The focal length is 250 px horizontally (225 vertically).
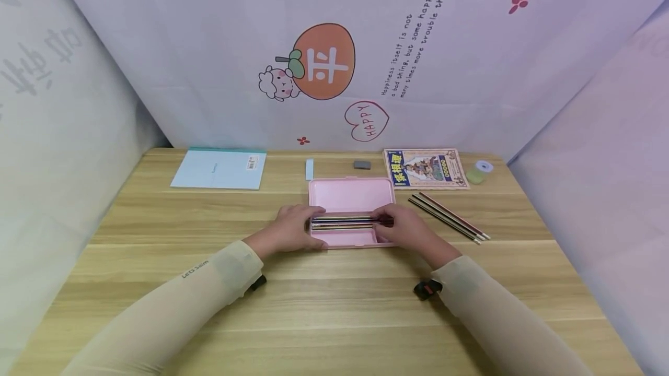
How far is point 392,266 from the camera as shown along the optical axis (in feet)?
1.643

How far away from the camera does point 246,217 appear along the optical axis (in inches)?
22.19

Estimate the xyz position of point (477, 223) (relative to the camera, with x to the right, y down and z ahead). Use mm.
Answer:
(348, 94, 580)

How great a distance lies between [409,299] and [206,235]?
0.422 meters

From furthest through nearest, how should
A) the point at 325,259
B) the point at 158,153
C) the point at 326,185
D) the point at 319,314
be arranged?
the point at 158,153 → the point at 326,185 → the point at 325,259 → the point at 319,314

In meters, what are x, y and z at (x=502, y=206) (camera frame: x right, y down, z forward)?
(0.438, 0.053, 0.626)

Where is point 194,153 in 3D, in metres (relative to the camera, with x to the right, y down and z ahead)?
(-0.354, -0.099, 0.662)

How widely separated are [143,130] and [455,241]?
2.658 feet

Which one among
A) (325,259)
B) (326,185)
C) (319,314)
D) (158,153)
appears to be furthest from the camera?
(158,153)

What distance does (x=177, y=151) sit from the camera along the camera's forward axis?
0.673 metres

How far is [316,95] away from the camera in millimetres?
547

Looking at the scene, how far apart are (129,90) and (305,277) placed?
57.7 centimetres

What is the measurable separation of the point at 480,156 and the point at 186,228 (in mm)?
782

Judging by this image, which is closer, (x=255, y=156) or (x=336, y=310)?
(x=336, y=310)

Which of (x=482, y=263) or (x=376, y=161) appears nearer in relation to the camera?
(x=482, y=263)

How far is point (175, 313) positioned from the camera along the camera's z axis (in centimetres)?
33.1

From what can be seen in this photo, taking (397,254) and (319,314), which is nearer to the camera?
(319,314)

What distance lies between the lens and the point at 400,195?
2.035 feet

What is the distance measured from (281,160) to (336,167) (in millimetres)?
150

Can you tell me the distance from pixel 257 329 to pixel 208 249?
18.4 centimetres

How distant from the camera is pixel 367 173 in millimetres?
646

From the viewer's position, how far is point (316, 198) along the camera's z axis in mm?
558

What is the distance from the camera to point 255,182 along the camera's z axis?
2.023ft
